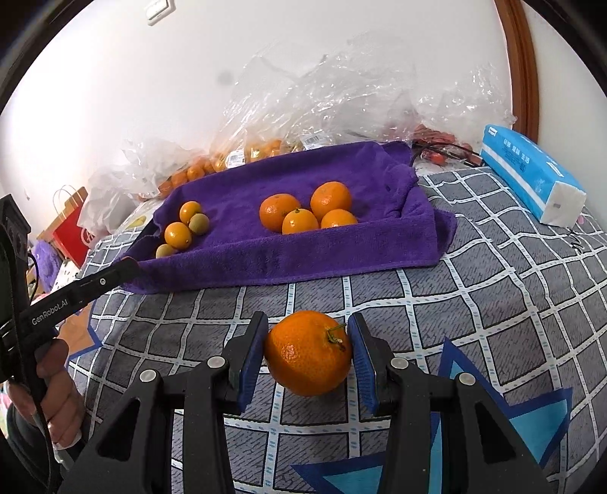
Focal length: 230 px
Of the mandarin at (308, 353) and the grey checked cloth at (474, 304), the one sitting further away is the grey checked cloth.
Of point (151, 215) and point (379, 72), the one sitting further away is point (151, 215).
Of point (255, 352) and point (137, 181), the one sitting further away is point (137, 181).
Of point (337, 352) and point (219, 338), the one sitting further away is point (219, 338).
